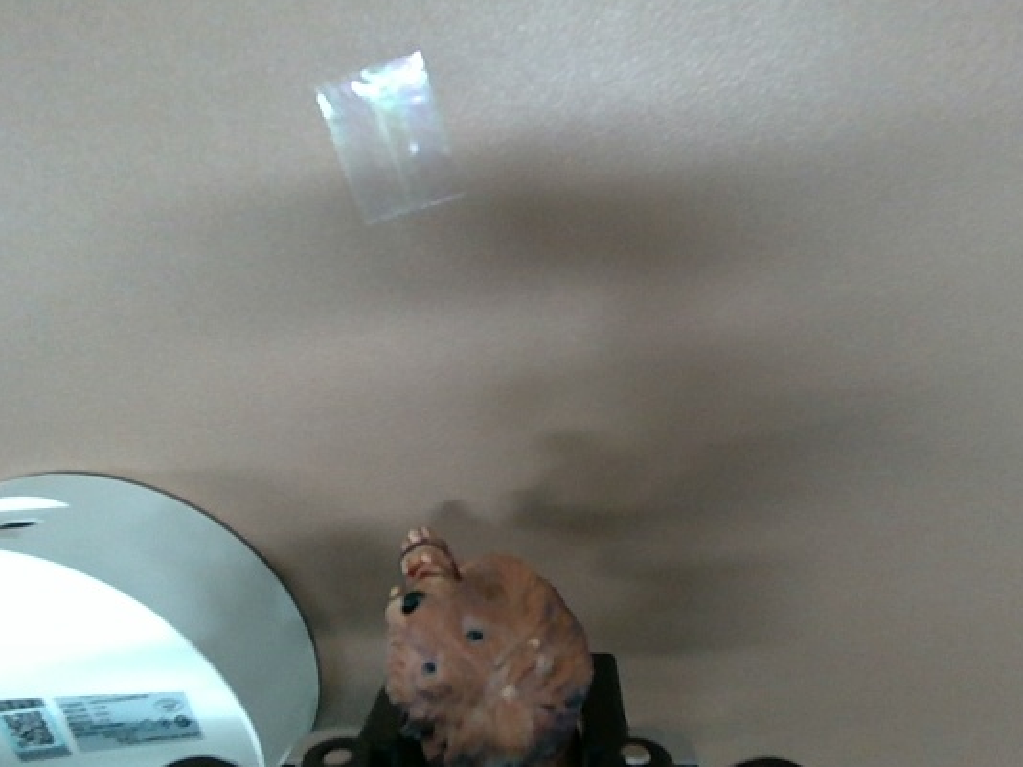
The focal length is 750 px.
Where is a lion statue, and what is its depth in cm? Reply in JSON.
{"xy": [487, 687], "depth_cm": 12.3}
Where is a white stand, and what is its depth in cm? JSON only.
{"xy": [104, 660], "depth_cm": 17.0}
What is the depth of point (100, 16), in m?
0.150
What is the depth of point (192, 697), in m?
0.176
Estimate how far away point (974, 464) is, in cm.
17.6
